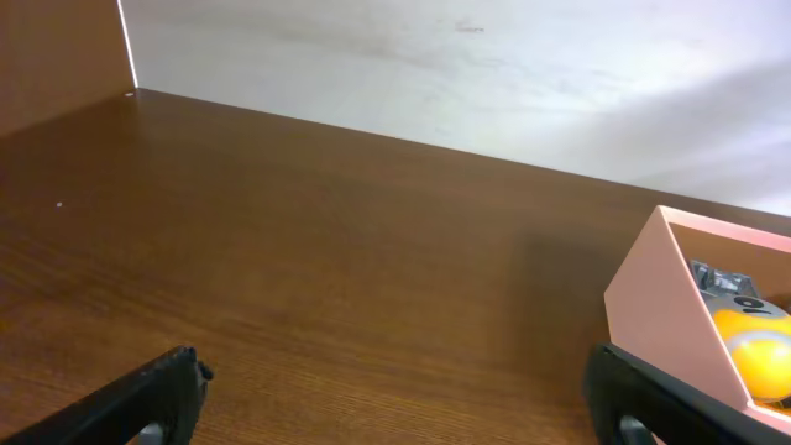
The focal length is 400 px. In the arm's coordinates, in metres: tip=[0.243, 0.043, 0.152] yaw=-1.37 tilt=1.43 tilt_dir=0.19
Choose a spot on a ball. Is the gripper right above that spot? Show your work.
Ball: pixel (755, 349)
Going straight down, the gripper lands: below the picture
Gap right in the picture ≈ 0.212 m
Gap up in the picture ≈ 0.085 m
Picture right, in the arm's axes = (cos(yaw), sin(yaw)) = (cos(-1.37), sin(-1.37)) = (0.199, -0.980)
Picture up, in the arm's axes = (-sin(yaw), cos(yaw)) = (0.980, 0.199)
Move = gap right × picture right + gap up × picture up = 0.212 × (0.199, -0.980) + 0.085 × (0.980, 0.199) = (0.125, -0.191) m
New position = tip + move = (0.243, 0.043) + (0.125, -0.191) = (0.368, -0.148) m
Length of the move = √(0.125² + (-0.191)²) = 0.228 m
Lined up (within 0.02 m)? 0.228 ≥ 0.02, so no
